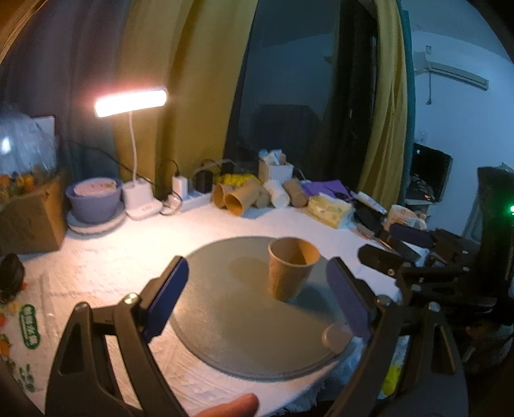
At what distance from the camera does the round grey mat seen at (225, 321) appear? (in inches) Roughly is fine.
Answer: 9 inches or so.
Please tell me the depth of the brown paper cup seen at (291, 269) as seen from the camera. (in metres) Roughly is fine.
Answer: Roughly 0.24 metres from the viewpoint.
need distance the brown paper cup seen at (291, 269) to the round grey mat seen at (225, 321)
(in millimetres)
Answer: That's roughly 116 millimetres.
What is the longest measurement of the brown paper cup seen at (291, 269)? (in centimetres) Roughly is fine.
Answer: About 9 centimetres, I think.
